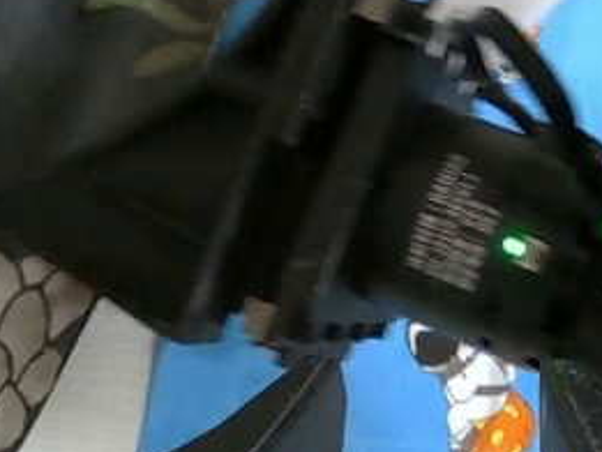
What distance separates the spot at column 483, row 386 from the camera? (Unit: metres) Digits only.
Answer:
0.361
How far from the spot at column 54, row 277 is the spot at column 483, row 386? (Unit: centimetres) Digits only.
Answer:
17.3
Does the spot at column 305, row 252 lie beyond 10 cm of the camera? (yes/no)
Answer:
yes
